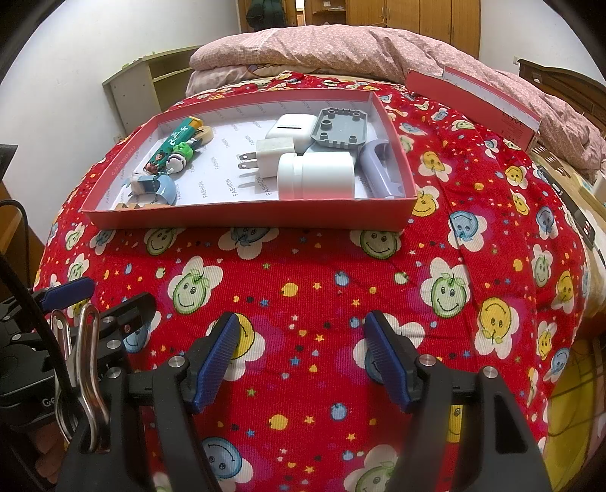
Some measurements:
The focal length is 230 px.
(1) Let me know the depth of the red shallow box at <246, 218>. [m]
Solution: Approx. 0.142 metres.
(2) Need to know how much deeper the spot at pixel <130, 118> is than the box lid at <474, 104>. [m]
Solution: Approx. 0.729 metres.
(3) For this image, determine the depth of the green lighter at <169, 145>. [m]
Solution: Approx. 0.193 metres.
(4) The green lighter at <169, 145> from the red shallow box at <246, 218>, distance, in m?
Solution: Approx. 0.145 metres.
(5) Am I right that the grey plate at <339, 129> is closer to the camera than the spot at pixel <435, 248>, or not?
Solution: No.
